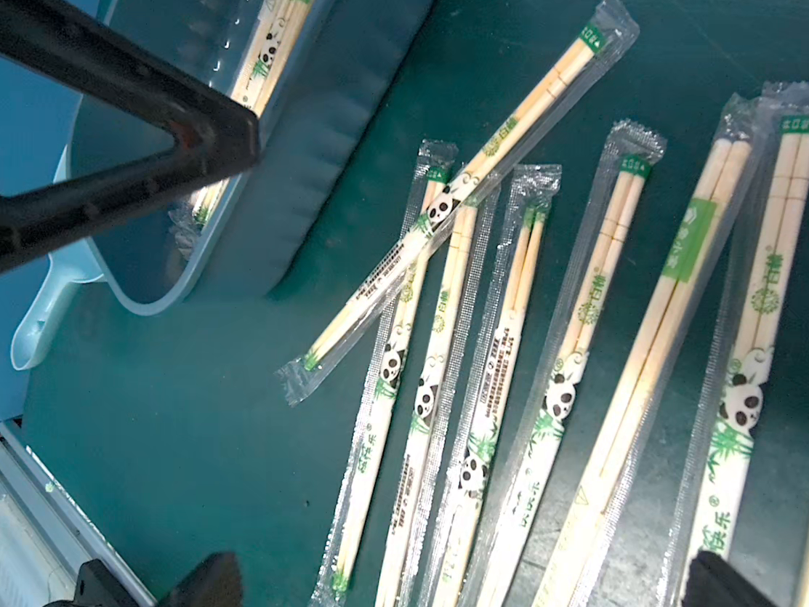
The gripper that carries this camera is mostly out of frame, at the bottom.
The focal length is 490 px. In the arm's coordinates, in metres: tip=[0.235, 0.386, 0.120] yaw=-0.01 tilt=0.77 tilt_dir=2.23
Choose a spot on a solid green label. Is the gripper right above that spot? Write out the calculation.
Solid green label: at (682, 258)
Going straight down, the gripper lands at: (599, 492)
Offset right in the image ≈ 0.032 m
Offset up in the image ≈ 0.080 m
Image right, in the arm's axes = (cos(yaw), sin(yaw)) = (cos(-0.01), sin(-0.01)) = (1.000, -0.010)
Image up, in the arm's axes = (-sin(yaw), cos(yaw)) = (0.010, 1.000)
Move = offset right × image right + offset up × image up = 0.032 × (1.000, -0.010) + 0.080 × (0.010, 1.000) = (0.033, 0.080) m
New position = tip + move = (0.235, 0.386) + (0.033, 0.080) = (0.268, 0.466) m
Distance to move = √(0.033² + 0.080²) = 0.087 m
Lined up (within 0.02 m)? 0.087 ≥ 0.02, so no
